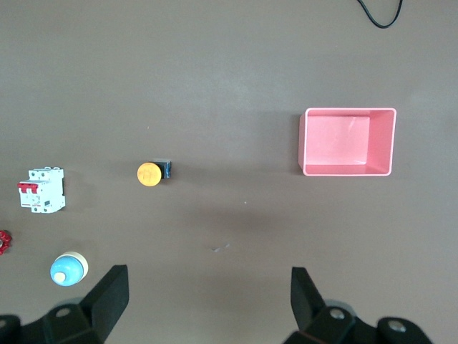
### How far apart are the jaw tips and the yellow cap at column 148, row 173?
31.4cm

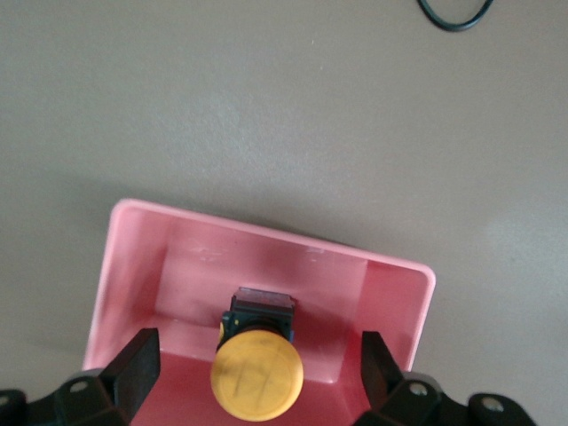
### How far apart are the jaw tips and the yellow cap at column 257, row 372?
2.4cm

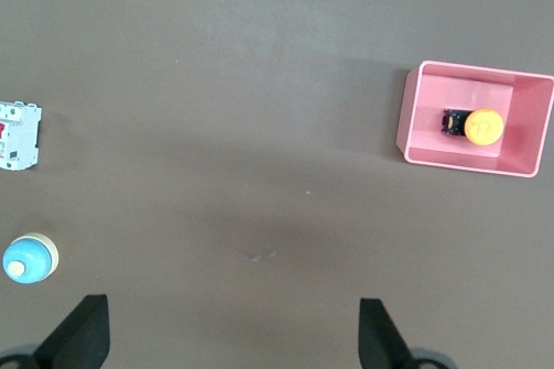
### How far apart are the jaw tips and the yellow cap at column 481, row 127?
37.1cm

